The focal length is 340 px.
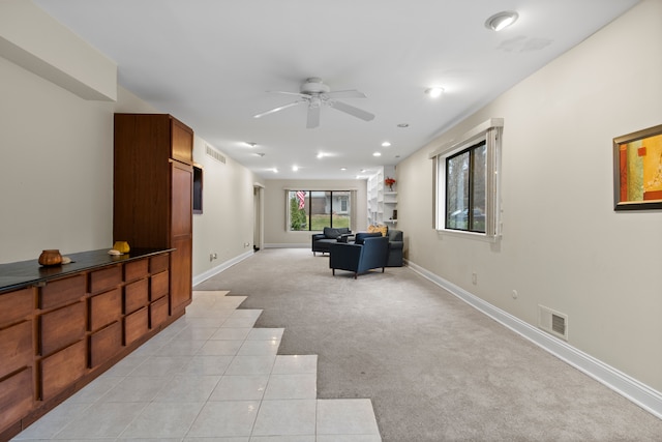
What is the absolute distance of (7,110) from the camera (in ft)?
7.45

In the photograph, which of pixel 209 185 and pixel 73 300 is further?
pixel 209 185

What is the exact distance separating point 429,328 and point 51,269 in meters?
3.20

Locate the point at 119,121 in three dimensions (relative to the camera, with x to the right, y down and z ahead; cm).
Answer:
(-213, -100, 339)

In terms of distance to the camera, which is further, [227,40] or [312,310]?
[312,310]

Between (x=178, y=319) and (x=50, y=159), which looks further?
(x=178, y=319)

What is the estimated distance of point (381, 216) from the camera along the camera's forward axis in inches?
365

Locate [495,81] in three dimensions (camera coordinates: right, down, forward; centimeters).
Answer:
(165, -140, 337)

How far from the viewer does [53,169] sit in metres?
2.67

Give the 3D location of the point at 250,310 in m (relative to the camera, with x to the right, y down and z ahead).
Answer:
(-0.99, 1.10, 4.14)

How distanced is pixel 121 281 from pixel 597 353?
11.9 ft

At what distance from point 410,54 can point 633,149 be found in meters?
1.73

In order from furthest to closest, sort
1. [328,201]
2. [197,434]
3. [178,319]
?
[328,201]
[178,319]
[197,434]

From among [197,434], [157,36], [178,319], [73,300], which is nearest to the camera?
[197,434]

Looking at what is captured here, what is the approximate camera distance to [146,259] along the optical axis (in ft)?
9.89

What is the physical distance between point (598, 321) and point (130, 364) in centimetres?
353

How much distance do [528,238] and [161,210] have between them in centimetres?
366

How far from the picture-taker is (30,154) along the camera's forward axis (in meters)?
2.46

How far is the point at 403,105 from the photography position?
13.5 ft

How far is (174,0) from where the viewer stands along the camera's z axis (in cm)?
212

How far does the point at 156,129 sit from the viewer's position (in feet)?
11.1

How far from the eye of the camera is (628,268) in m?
2.22

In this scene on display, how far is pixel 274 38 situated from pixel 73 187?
212cm
